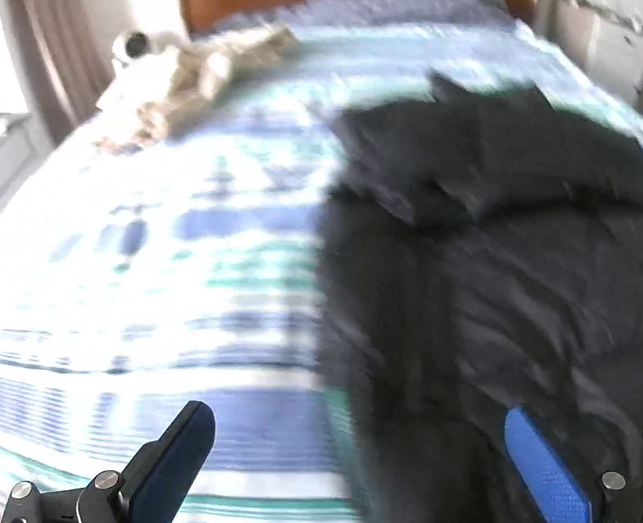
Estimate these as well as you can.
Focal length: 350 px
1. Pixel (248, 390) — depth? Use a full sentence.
From where the picture was taken, pixel (248, 390) is about 20.1cm away.
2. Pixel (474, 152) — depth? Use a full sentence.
From where the picture was taken, pixel (474, 152) is about 31.0cm away.
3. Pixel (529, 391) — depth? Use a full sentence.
From where the picture was taken, pixel (529, 391) is about 14.9cm away.
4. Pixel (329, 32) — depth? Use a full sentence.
From where the picture was taken, pixel (329, 32) is about 106.6cm away.
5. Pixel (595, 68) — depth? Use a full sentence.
From where the picture was taken, pixel (595, 68) is about 113.4cm away.
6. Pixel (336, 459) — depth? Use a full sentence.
From where the picture was taken, pixel (336, 459) is about 16.6cm away.
